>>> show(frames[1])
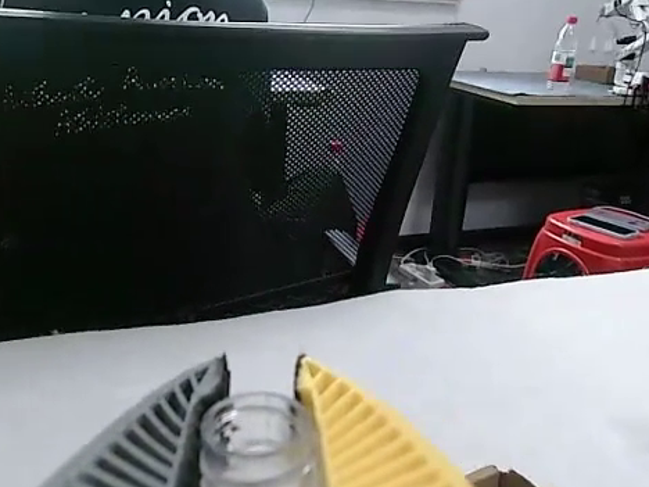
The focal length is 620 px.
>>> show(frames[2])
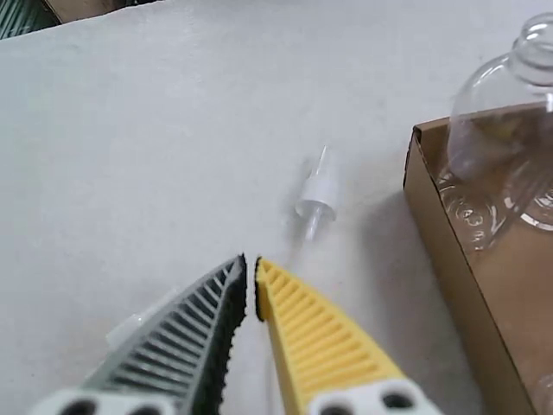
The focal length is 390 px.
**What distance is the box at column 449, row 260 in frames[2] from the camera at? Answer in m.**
0.17

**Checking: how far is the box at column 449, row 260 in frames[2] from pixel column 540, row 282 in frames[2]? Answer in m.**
0.05

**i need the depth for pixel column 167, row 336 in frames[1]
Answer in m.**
0.38

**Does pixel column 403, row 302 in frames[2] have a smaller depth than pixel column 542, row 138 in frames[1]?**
Yes

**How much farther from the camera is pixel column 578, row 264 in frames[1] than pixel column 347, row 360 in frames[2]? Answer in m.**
1.51

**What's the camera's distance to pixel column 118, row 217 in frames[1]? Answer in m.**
0.52

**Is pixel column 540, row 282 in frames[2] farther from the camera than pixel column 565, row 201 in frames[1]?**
No

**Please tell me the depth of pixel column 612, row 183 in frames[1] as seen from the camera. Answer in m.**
2.40

